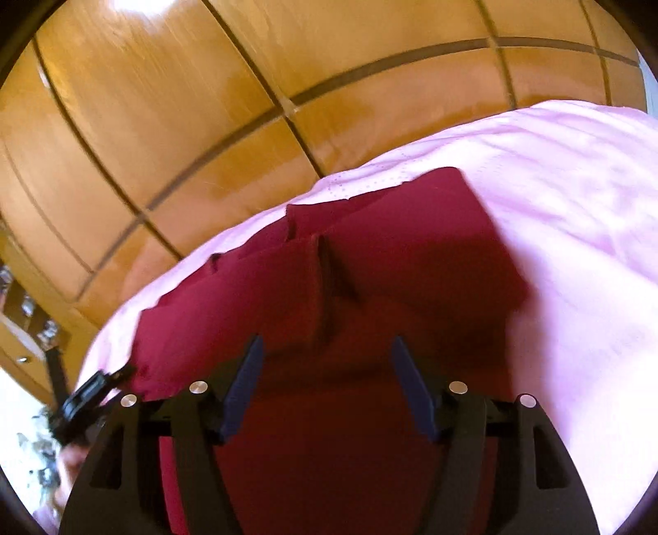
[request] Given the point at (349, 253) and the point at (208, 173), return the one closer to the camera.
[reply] The point at (349, 253).
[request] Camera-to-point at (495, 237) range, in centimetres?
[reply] 15.2 centimetres.
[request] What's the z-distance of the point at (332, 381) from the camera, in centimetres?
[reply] 14.5 centimetres.
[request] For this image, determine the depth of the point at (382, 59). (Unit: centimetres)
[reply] 28.0 centimetres.
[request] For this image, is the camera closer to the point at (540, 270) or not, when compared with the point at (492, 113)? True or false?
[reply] True.
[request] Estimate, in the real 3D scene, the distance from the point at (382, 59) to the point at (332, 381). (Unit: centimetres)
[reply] 42.6 centimetres.
